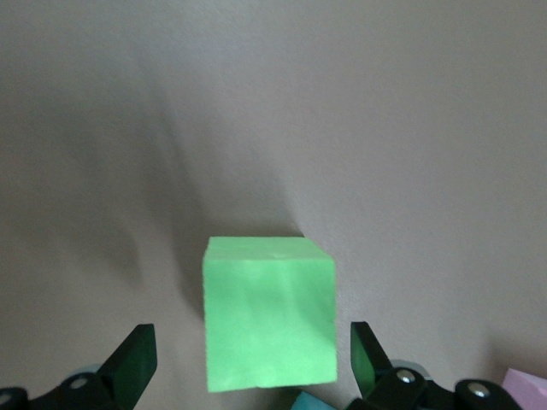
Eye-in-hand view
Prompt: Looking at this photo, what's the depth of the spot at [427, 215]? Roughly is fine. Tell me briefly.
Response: Maybe 22 centimeters.

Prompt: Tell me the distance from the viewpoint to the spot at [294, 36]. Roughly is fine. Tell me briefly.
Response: Looks like 20 centimeters.

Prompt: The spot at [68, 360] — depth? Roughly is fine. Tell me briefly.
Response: Maybe 19 centimeters.

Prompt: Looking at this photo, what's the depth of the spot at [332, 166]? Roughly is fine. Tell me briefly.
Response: It's roughly 21 centimeters from the lens.

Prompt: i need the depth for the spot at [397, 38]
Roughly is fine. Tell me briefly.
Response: 21 centimeters or so.

